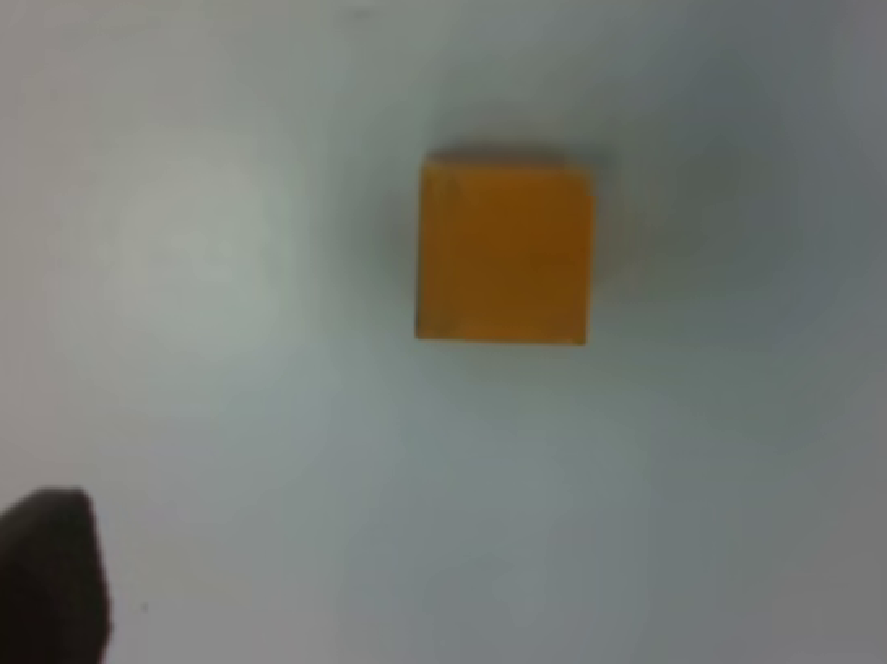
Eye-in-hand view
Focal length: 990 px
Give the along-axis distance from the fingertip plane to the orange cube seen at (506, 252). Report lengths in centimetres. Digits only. 10.6
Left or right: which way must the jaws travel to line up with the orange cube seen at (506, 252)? right
